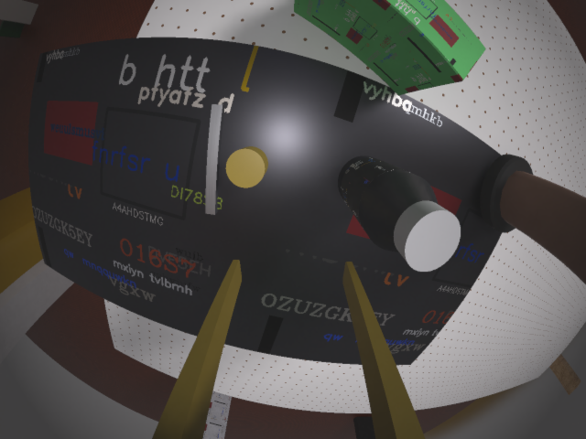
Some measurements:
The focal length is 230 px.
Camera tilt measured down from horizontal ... 68°
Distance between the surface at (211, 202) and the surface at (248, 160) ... 5.6 cm
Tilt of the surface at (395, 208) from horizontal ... 66°
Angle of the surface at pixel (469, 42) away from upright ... 90°
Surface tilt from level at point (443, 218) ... 0°
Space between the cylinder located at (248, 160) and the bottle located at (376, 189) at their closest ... 5.9 cm
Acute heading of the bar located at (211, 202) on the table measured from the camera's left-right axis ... 82°
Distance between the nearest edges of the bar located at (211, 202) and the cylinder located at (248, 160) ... 1.2 cm
